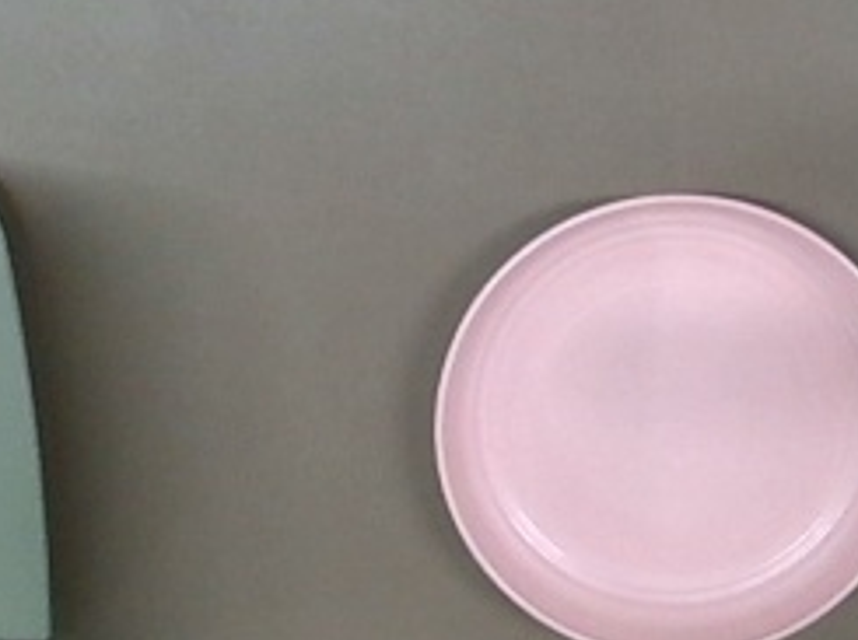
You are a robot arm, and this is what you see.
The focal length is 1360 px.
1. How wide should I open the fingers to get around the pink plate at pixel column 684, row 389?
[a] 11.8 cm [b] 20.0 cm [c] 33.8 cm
b
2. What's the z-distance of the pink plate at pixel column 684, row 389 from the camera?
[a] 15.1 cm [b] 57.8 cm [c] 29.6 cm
b
